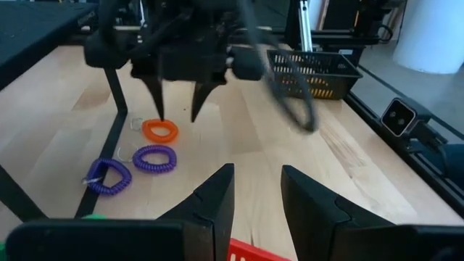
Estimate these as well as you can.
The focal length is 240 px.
1. To drag the black basket located at <337, 80> toward the middle of the image, which side of it do you hold, right or left?
left
2. In the picture, is moving to the black basket located at <337, 80> from the centre a move away from or towards the left edge?
away from
